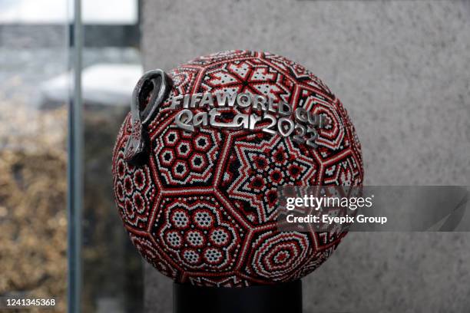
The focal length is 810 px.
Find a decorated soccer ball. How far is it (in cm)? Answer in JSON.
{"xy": [230, 168], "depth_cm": 71.4}
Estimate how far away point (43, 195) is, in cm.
104.7
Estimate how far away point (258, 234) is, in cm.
72.1
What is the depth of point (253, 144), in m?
0.717
